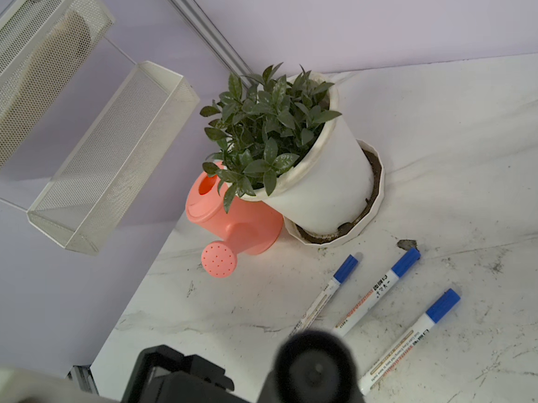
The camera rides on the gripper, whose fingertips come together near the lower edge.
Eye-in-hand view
sensor-to-pot at (x=325, y=198) distance	36.4cm
required lateral move for the pot at (x=325, y=198)	Right
